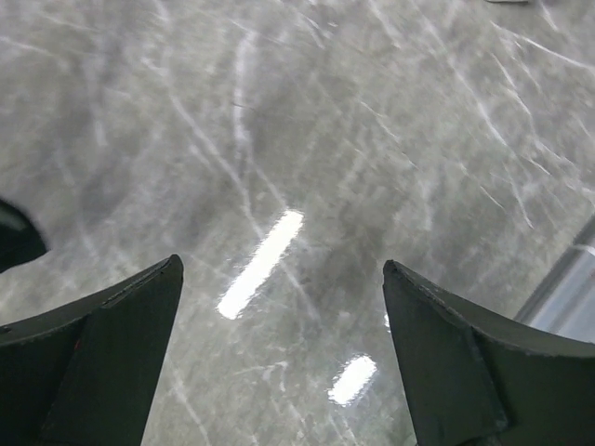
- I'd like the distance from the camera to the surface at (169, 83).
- around 324 mm
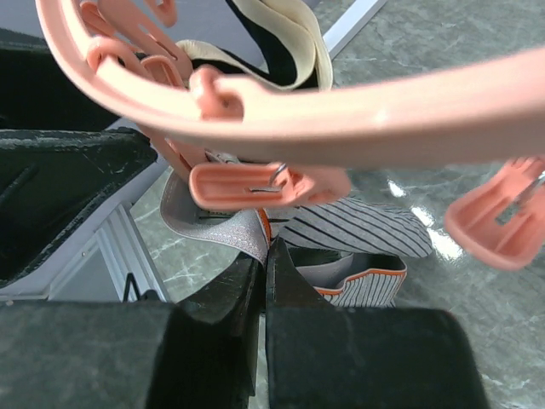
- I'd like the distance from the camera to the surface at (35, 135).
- around 101 mm
